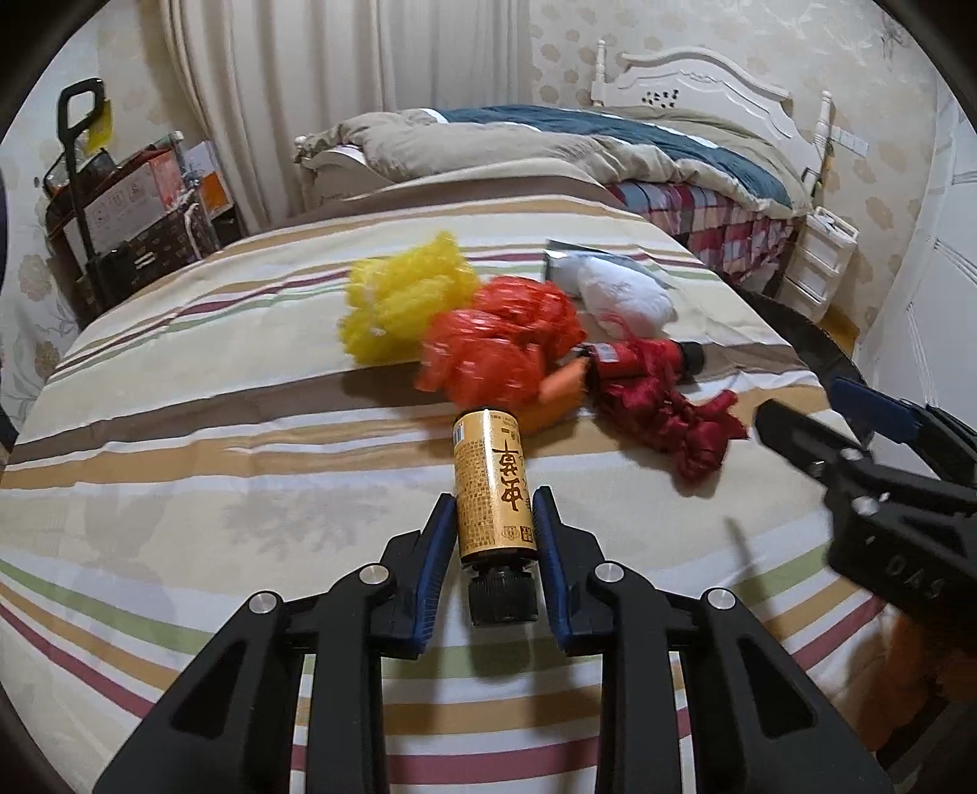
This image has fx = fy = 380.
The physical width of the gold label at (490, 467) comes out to 0.02 m.
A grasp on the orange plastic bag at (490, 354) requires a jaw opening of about 0.05 m.
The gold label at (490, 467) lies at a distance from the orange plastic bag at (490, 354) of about 0.05 m.
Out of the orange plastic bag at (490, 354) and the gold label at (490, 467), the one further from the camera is the orange plastic bag.
